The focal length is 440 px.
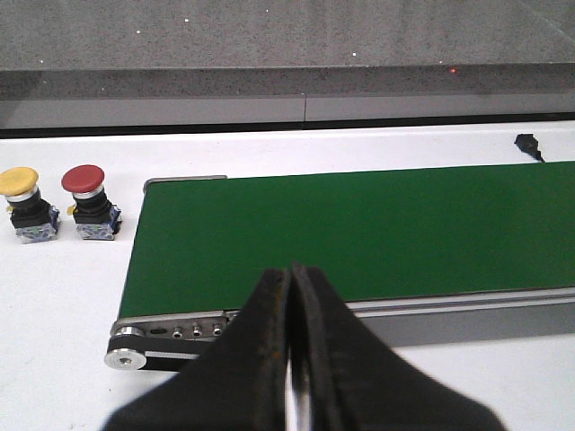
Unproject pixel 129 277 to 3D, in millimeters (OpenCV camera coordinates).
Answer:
(-122, 64, 342)

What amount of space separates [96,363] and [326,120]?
411 mm

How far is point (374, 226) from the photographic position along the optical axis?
387mm

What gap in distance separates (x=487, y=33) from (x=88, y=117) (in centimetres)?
56.1

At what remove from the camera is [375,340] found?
3.11 inches

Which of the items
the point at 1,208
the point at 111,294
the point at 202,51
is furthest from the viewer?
the point at 202,51

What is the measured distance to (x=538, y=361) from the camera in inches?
14.52

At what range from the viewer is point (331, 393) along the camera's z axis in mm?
65

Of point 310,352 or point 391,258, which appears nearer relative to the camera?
point 310,352

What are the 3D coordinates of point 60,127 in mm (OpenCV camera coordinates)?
(-306, -91, 598)

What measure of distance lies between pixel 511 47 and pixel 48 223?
604 mm

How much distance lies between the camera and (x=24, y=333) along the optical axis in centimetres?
38.1

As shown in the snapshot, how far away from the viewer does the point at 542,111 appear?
63.7 centimetres

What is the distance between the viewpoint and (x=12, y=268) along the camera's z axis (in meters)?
0.43

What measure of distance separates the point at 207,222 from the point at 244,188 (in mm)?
55

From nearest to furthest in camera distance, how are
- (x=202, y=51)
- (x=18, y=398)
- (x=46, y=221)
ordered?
(x=18, y=398) < (x=46, y=221) < (x=202, y=51)

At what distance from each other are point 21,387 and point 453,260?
357 millimetres

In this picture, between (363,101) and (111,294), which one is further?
(363,101)

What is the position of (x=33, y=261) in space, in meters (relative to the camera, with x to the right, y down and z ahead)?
(-0.252, 0.066, 0.440)

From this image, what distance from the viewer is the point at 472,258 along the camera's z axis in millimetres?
362

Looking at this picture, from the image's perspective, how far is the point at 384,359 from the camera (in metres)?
0.07

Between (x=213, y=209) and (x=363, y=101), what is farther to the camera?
(x=363, y=101)

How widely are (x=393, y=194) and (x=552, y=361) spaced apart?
19.1cm
